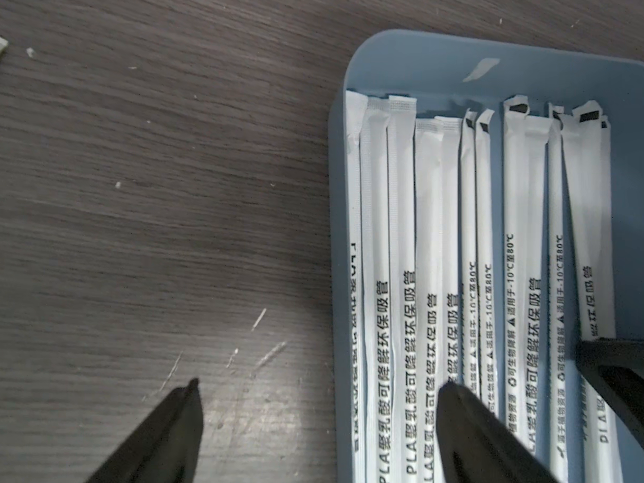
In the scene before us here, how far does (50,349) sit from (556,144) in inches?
10.47

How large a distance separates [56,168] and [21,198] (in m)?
0.016

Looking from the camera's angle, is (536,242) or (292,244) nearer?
(292,244)

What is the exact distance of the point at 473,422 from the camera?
0.077m

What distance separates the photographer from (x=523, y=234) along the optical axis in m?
0.197

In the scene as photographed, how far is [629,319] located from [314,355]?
183 mm

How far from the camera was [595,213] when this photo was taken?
0.701 feet

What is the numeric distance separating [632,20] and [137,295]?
0.345 metres

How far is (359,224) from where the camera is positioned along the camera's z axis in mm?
169

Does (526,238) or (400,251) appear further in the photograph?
(526,238)

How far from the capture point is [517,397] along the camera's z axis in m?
0.195

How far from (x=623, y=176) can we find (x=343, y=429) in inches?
8.09

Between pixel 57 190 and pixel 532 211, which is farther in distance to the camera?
pixel 532 211

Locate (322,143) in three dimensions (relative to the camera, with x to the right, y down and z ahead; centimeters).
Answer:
(0.0, -4.6, 17.2)

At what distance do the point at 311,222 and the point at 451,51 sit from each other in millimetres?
95

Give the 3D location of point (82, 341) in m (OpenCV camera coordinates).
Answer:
(-0.097, 0.037, 0.143)

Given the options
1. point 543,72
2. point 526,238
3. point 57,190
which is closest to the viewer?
point 57,190

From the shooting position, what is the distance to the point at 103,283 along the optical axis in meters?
0.144

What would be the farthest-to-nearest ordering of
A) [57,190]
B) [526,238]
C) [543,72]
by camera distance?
[526,238]
[543,72]
[57,190]

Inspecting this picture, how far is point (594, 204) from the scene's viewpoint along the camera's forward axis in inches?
8.39

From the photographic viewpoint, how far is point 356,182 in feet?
0.548

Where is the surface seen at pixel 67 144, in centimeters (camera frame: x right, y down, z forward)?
(-10.3, -3.7, 13.7)

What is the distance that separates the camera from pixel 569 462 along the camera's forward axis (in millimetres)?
214
